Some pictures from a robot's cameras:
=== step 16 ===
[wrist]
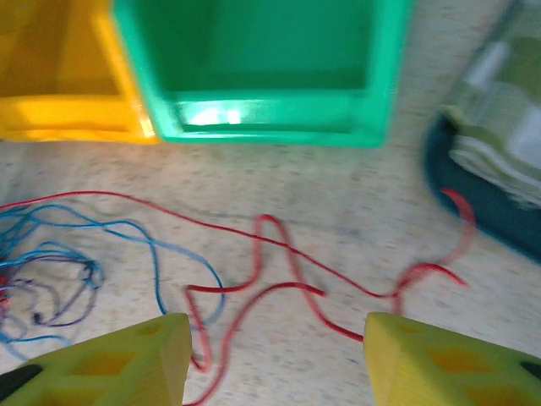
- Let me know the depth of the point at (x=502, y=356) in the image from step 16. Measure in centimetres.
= 6.4
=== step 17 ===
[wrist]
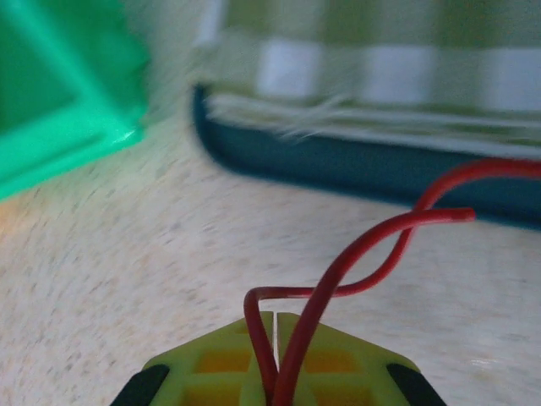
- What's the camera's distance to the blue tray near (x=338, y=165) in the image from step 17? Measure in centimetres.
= 14.8
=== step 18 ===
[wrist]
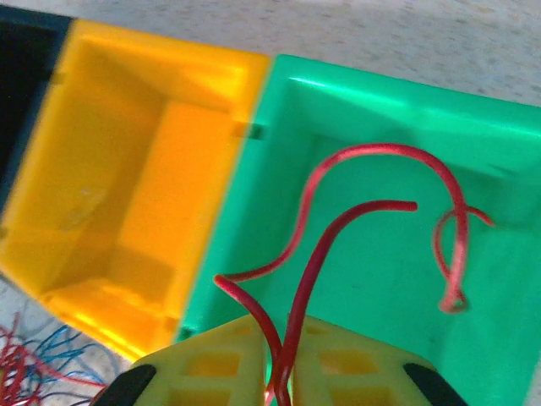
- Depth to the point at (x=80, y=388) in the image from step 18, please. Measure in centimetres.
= 24.6
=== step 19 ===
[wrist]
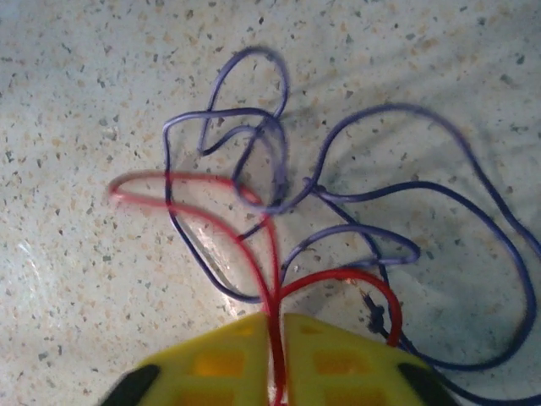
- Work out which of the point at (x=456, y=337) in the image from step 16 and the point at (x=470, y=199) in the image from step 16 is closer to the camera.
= point at (x=456, y=337) in the image from step 16
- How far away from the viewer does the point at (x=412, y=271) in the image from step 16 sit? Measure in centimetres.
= 17.4
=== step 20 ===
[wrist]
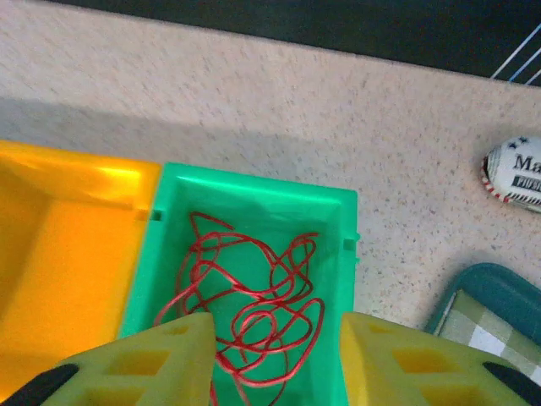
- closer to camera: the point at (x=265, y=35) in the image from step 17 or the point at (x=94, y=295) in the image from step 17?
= point at (x=265, y=35) in the image from step 17
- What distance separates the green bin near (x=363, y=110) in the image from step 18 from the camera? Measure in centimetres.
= 13.8
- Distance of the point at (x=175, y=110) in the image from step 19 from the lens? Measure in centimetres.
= 11.8
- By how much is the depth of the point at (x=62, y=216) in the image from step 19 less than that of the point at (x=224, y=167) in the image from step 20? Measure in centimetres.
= 15.8
